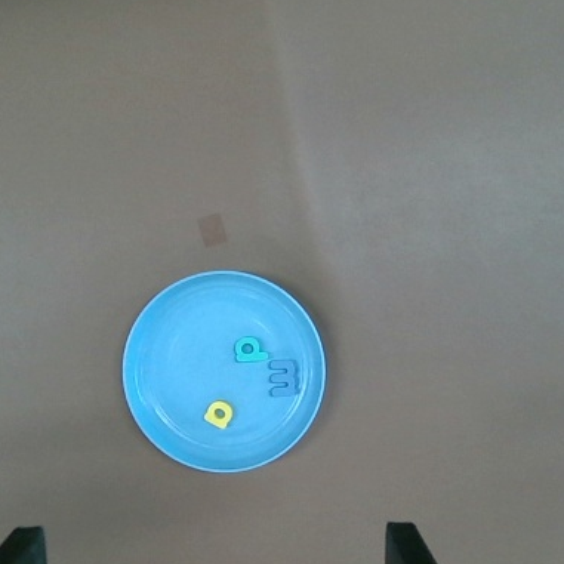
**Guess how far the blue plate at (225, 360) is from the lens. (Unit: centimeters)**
~57.8 cm

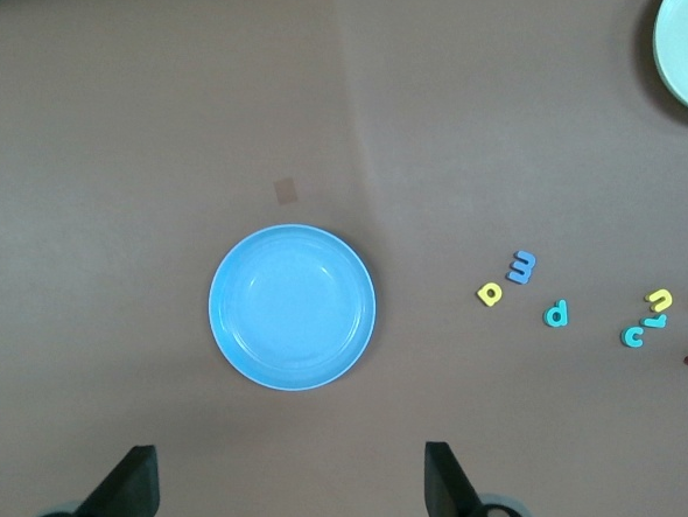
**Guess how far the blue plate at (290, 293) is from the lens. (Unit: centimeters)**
~55.3 cm

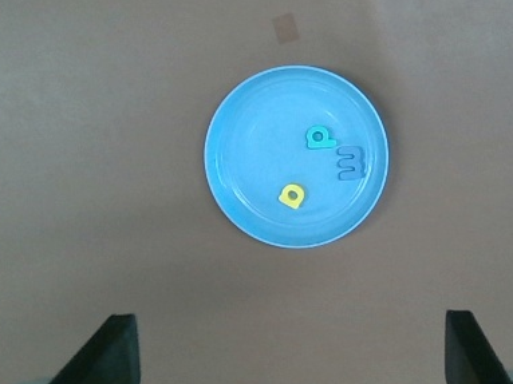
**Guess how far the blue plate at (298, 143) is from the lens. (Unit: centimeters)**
~57.5 cm

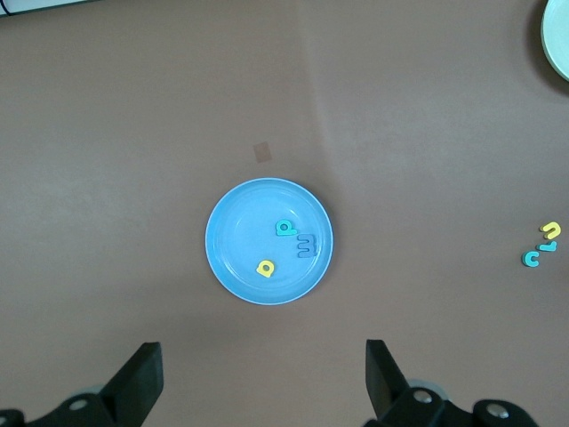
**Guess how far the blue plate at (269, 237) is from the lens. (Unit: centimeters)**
~55.1 cm

